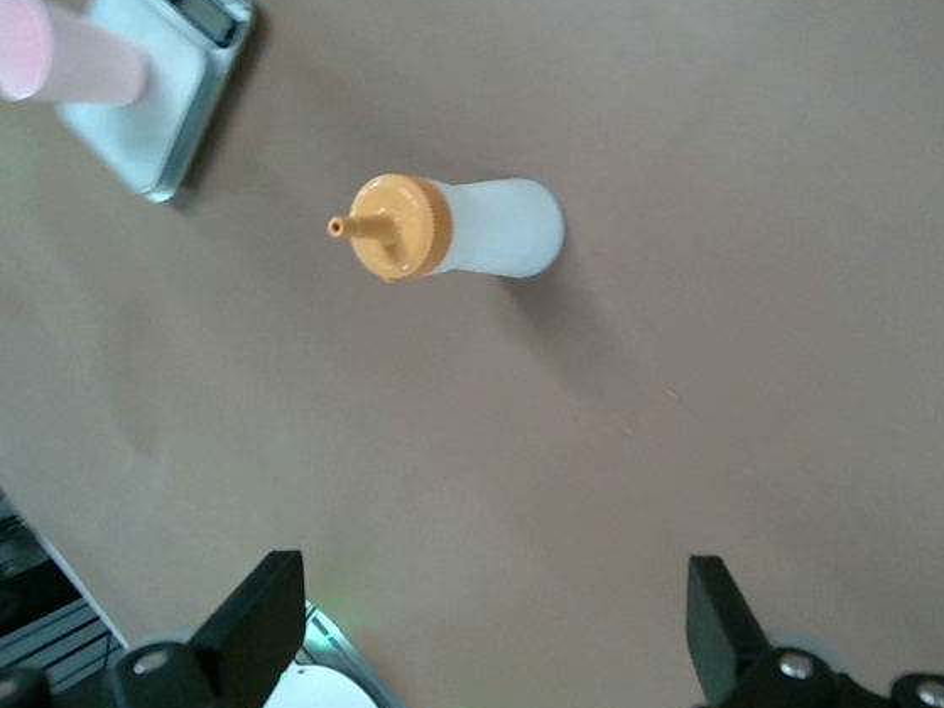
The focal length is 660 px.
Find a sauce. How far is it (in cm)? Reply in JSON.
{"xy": [451, 228], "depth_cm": 34.2}
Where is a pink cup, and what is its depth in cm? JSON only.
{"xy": [68, 51], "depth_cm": 48.5}
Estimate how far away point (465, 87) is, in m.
0.481
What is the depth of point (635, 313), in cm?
45.3
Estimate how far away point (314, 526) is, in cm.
60.0
